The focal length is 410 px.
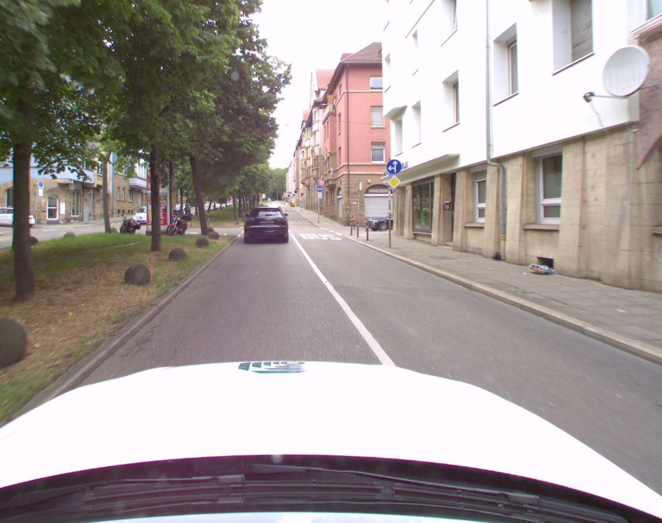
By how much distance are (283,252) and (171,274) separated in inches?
237

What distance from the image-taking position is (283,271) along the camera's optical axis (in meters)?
9.87

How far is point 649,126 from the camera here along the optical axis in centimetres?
786

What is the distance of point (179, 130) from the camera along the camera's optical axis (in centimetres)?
1443

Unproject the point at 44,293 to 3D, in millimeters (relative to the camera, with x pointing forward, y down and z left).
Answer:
(5832, 513, 4450)

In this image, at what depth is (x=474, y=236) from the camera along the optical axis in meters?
14.2

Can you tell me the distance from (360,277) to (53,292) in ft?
19.9

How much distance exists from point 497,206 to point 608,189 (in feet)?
13.0

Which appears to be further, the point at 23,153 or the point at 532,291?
the point at 532,291

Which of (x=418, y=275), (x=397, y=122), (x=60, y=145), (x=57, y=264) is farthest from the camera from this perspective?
(x=397, y=122)

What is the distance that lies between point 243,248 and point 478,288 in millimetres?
9456

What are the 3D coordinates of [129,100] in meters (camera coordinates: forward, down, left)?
(6.68, -2.87, 3.69)

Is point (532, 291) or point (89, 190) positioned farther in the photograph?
point (89, 190)

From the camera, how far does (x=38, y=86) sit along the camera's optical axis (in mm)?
3444

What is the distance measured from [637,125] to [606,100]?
2.47ft

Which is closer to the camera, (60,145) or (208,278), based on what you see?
(208,278)

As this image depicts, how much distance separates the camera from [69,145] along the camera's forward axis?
12512mm

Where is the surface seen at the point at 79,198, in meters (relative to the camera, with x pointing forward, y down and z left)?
(35.39, -5.75, 24.06)

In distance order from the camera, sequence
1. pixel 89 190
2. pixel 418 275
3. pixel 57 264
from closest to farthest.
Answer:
pixel 57 264, pixel 418 275, pixel 89 190

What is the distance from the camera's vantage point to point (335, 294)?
7.43 metres

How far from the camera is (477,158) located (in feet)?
43.6

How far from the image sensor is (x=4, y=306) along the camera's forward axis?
5.10m

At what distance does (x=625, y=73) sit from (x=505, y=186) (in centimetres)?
475
